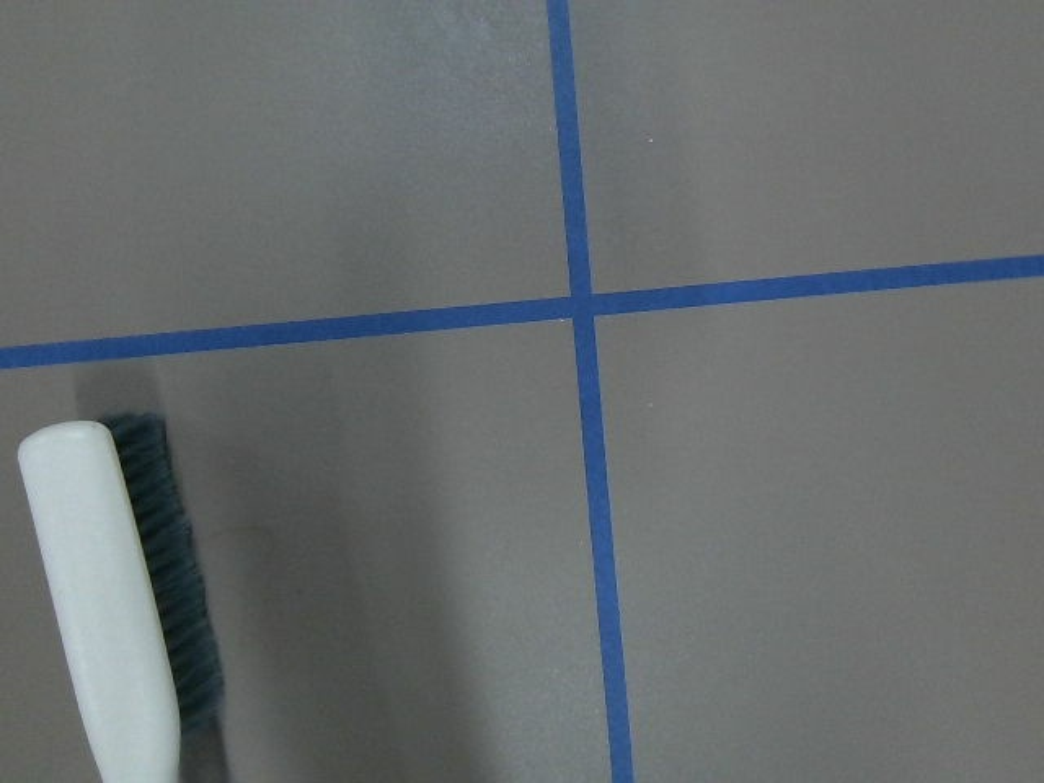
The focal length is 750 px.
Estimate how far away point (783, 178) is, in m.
0.35
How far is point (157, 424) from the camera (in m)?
0.35
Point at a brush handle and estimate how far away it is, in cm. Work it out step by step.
Position in the image: (100, 583)
Endpoints: (58, 617), (151, 594)
Size in pixels = √((151 - 58)² + (617 - 594)²) = 96 px
Real size ≈ 3.6 cm
Distance from the camera = focal length · real size / size in pixels = 750 · 3.6 / 96 = 28.1 cm
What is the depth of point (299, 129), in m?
0.35
